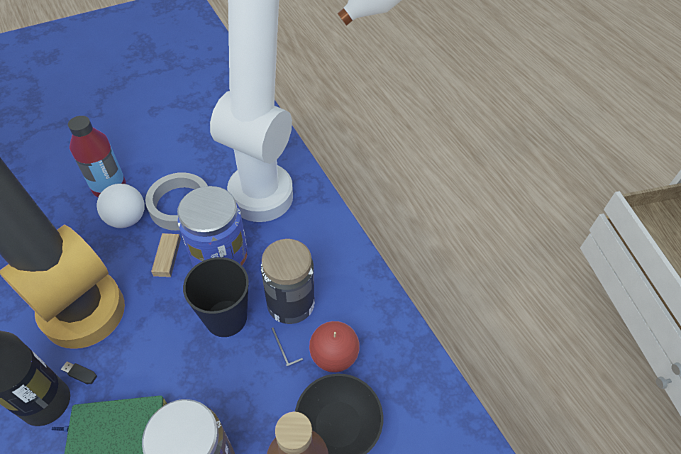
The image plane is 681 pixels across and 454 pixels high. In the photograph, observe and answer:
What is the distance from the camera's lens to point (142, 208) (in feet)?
2.742

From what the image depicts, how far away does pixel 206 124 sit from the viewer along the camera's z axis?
991mm

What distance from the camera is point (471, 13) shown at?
2.388m

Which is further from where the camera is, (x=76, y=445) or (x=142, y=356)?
(x=142, y=356)

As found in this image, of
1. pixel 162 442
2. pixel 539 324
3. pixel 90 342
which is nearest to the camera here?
pixel 162 442

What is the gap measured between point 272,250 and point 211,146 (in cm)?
34.6

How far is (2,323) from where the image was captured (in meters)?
0.753

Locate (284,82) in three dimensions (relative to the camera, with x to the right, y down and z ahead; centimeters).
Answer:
(-21.0, -54.4, 208.7)

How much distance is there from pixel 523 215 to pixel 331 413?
1.236 m

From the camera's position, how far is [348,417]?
68.7 cm

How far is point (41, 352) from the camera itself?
73.0 centimetres

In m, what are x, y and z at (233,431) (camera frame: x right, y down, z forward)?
(-0.131, 0.250, 0.677)

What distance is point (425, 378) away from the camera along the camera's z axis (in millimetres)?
724

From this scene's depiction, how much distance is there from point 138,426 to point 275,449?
0.229 meters

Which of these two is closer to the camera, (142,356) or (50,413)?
(50,413)

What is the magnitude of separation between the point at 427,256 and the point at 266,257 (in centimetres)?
101.8

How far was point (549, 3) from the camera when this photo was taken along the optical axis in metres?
2.450
